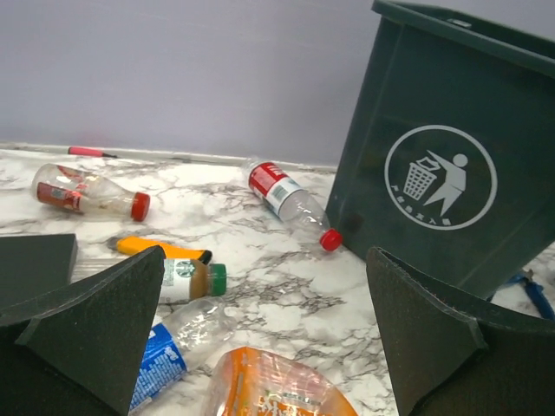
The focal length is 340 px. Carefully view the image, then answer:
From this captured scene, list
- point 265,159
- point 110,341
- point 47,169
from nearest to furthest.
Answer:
point 110,341
point 47,169
point 265,159

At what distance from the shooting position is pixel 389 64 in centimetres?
39.1

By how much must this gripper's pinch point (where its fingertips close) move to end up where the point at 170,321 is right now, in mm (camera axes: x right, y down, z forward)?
(-106, 92, 197)

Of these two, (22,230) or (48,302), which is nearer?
(48,302)

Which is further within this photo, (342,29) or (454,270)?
(342,29)

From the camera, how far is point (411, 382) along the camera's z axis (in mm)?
100

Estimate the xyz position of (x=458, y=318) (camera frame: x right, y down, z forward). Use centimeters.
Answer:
(3.9, 2.3, 7.4)

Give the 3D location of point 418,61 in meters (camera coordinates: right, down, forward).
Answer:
(0.150, -0.164, 0.365)

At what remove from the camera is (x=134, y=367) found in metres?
0.119

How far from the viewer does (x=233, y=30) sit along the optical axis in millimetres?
567

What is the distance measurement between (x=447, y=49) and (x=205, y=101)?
433 mm

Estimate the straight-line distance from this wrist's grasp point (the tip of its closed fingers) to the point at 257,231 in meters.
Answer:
0.405

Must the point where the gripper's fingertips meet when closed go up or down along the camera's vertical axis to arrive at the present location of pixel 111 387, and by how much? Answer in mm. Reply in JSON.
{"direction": "down", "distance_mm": 35}

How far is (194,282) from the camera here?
1.310 feet

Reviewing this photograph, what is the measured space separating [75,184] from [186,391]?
321 millimetres

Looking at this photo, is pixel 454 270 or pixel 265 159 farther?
pixel 265 159

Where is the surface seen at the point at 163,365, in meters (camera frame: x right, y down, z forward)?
(-0.110, 0.144, 0.317)

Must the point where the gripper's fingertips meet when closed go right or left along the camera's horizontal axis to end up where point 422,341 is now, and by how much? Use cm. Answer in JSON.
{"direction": "right", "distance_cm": 4.5}

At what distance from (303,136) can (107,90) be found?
1.259 feet

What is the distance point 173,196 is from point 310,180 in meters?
0.284

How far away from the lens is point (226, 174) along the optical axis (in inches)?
25.96

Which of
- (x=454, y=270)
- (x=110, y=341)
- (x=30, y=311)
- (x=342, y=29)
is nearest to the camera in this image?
(x=30, y=311)

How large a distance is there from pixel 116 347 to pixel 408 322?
0.297ft

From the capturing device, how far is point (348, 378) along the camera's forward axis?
0.395 metres

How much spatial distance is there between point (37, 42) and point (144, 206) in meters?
0.314

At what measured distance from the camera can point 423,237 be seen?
44.9cm

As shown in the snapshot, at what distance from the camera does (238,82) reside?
24.67 inches
